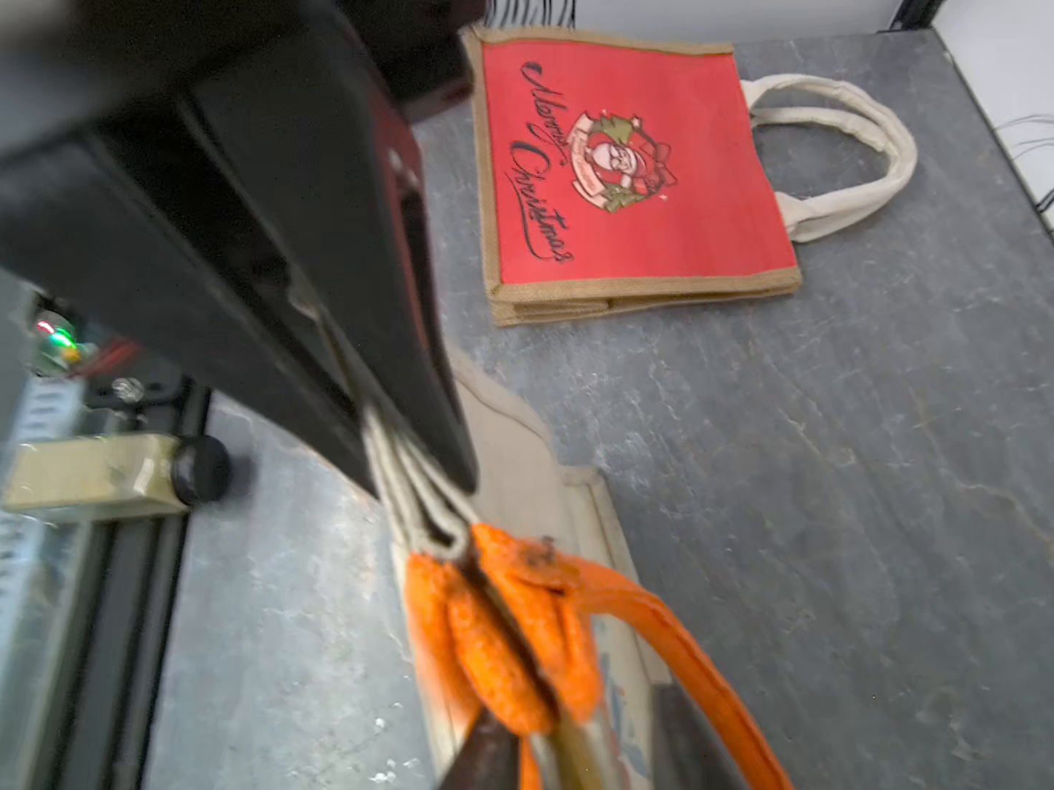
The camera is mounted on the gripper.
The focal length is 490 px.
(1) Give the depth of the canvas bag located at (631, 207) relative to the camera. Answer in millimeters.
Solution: Approximately 402 mm.
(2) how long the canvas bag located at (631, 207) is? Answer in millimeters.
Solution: around 378 mm
